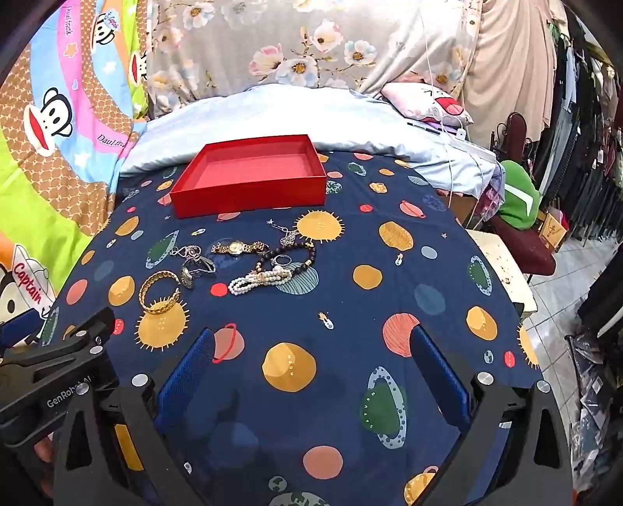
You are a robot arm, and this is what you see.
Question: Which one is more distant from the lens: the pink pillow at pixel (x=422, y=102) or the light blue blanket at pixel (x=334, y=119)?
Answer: the pink pillow

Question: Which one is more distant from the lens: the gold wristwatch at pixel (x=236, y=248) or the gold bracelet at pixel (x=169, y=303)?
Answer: the gold wristwatch

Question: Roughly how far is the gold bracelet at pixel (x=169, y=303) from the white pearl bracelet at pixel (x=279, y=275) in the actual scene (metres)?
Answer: 0.131 m

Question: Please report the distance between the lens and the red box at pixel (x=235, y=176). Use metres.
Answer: 0.442 m

